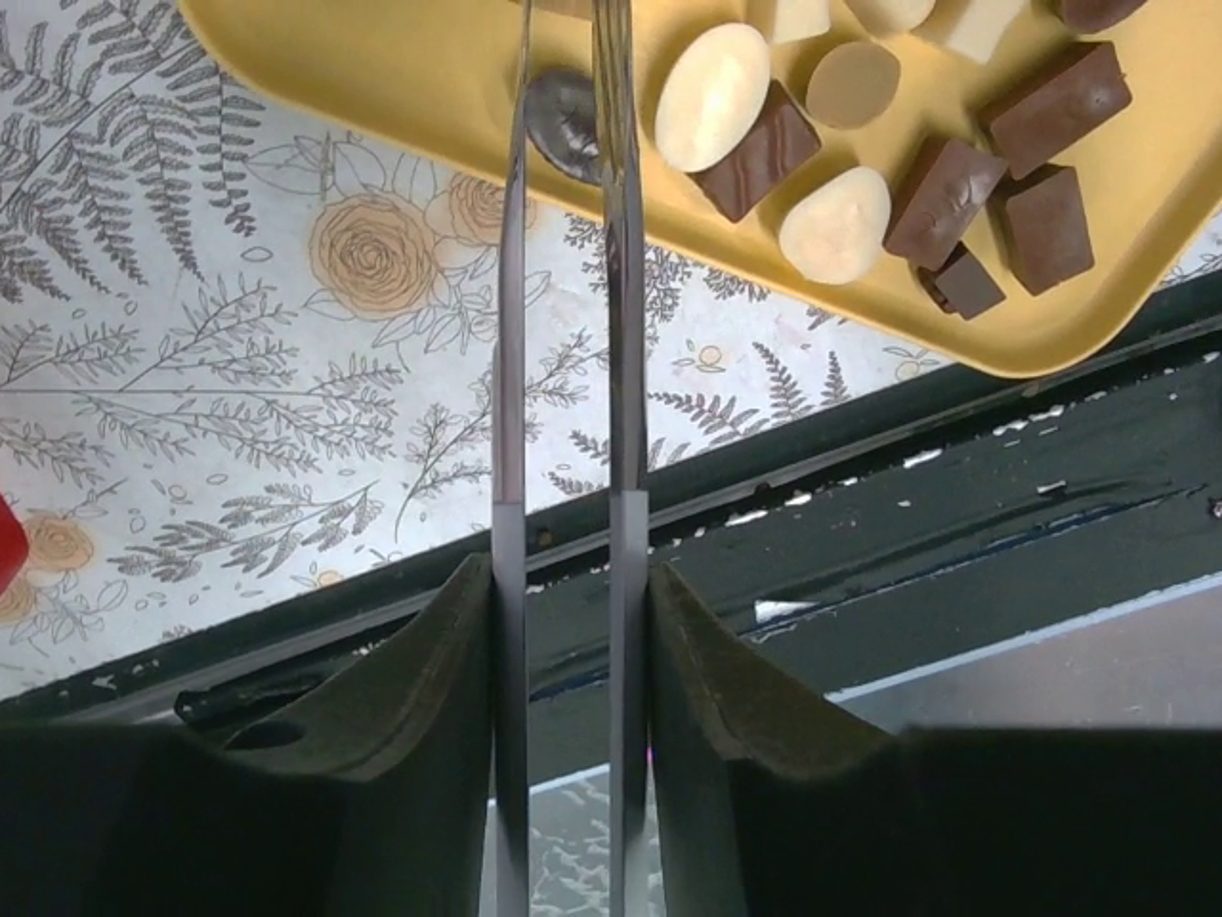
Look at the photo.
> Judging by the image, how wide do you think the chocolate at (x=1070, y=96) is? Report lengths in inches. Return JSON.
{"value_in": 0.9}
